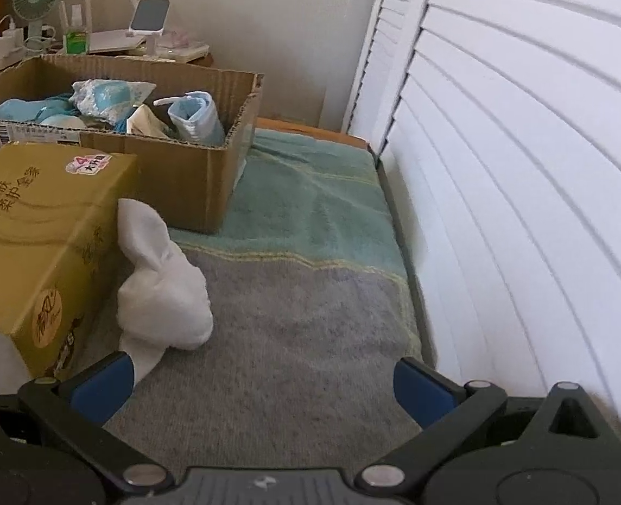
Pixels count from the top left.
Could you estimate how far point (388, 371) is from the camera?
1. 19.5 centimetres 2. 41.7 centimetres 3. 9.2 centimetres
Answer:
1
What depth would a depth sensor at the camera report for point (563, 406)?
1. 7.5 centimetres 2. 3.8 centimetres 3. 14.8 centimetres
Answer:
1
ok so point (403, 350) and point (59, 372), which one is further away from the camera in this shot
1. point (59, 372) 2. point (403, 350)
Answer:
2
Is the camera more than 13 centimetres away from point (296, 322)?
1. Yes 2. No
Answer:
1
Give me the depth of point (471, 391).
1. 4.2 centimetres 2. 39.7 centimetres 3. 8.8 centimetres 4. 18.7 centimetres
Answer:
3
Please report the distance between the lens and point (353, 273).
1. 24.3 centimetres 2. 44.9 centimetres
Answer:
1
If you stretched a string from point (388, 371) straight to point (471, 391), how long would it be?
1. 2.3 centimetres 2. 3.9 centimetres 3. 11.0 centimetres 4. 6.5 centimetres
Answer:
3
